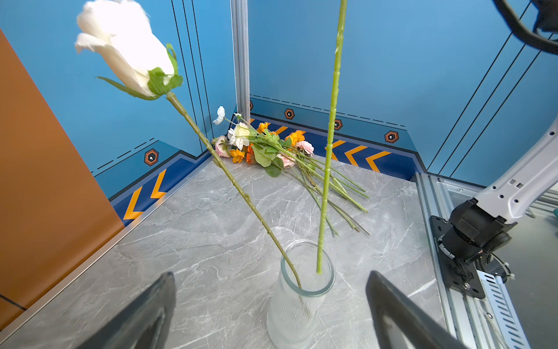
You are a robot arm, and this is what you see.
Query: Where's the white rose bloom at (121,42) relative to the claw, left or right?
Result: left
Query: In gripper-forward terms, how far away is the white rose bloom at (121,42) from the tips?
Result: 7.8 centimetres
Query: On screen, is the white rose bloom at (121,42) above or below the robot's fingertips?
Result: above
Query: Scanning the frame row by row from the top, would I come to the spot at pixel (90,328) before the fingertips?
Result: no
